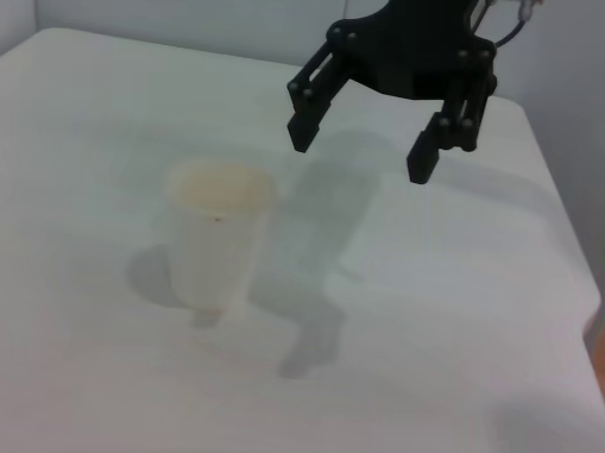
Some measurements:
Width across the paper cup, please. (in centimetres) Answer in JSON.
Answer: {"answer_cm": 5.8}
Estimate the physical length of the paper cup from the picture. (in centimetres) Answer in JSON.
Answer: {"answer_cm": 9.8}
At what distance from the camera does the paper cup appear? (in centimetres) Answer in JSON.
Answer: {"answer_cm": 42.7}
